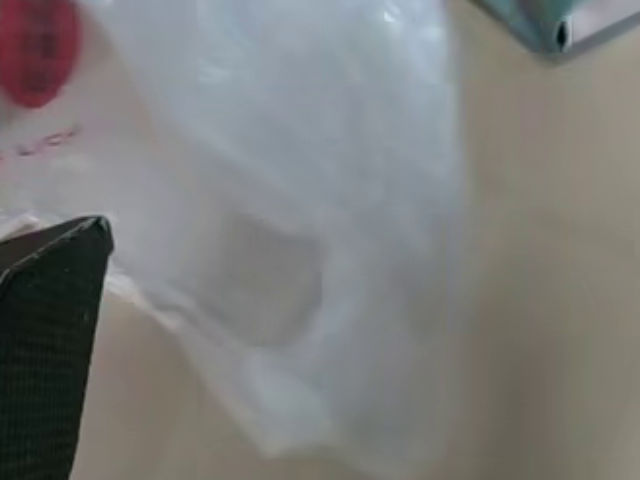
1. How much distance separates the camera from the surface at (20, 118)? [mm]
About 202 mm.
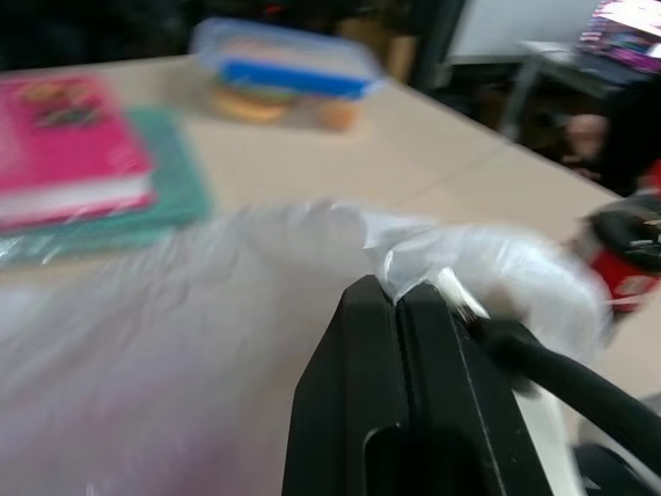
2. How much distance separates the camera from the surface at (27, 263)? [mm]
About 307 mm.
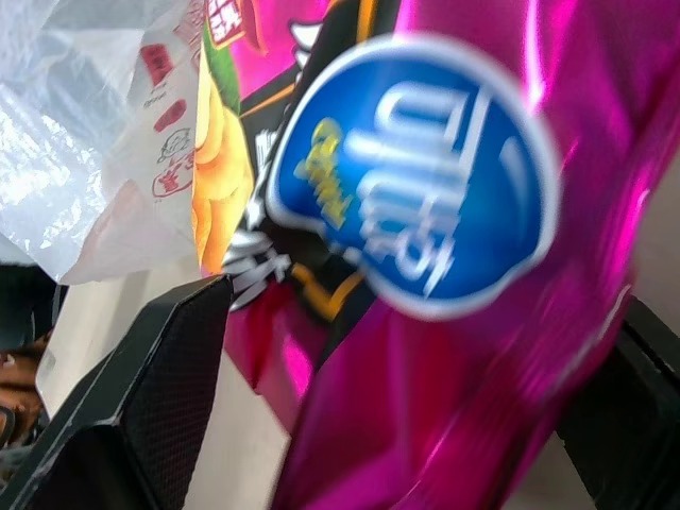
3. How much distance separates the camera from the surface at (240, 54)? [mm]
About 108 mm.
